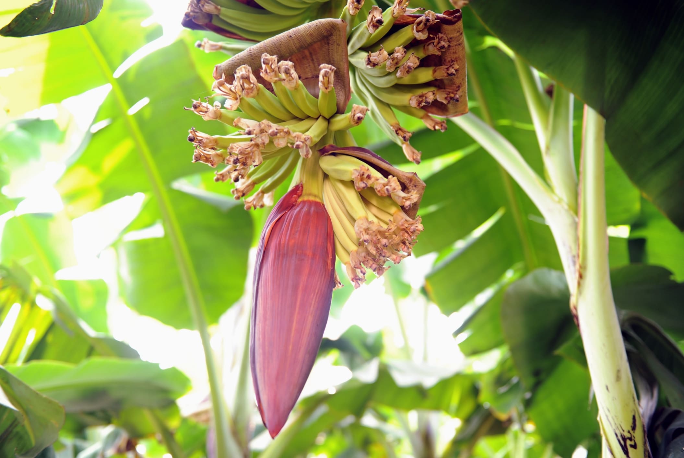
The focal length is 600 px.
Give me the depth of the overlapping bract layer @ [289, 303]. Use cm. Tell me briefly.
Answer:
About 58.7 cm.
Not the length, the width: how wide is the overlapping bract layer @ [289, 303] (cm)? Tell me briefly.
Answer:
7.4 cm
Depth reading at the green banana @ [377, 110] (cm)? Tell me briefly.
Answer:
Maybe 80.5 cm.
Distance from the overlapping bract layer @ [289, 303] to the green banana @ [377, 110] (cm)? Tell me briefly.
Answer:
~33.3 cm
